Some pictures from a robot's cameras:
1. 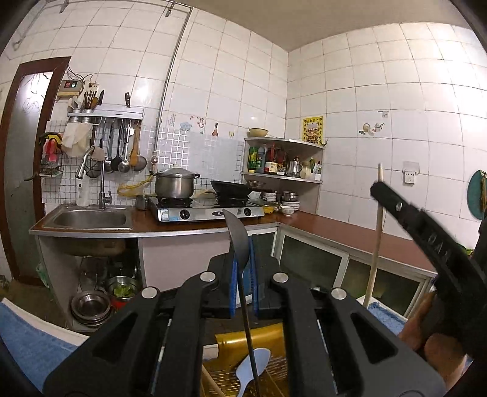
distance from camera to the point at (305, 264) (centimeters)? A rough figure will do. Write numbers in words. One hundred eleven centimetres.
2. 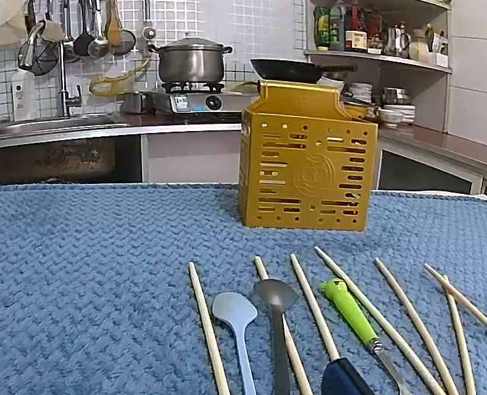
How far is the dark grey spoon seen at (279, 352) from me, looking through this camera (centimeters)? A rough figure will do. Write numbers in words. Twenty-five centimetres.
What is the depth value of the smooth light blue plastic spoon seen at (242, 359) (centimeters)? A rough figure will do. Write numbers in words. Twenty-four centimetres.
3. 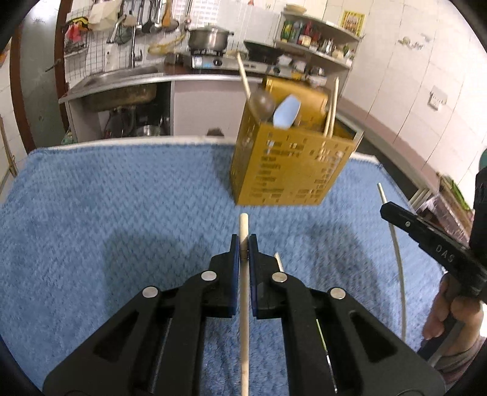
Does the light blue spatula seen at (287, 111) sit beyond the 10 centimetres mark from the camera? Yes.
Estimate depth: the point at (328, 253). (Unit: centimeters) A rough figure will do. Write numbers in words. Twenty-four centimetres.
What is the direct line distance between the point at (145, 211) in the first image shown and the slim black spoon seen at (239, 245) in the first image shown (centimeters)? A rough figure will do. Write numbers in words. One hundred nineteen centimetres.
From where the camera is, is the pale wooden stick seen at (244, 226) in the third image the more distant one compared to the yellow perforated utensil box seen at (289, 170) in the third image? No.
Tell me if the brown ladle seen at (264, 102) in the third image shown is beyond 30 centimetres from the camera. No.
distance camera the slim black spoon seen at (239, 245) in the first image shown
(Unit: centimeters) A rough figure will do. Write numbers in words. Eleven centimetres.
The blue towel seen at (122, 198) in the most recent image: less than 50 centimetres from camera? Yes.
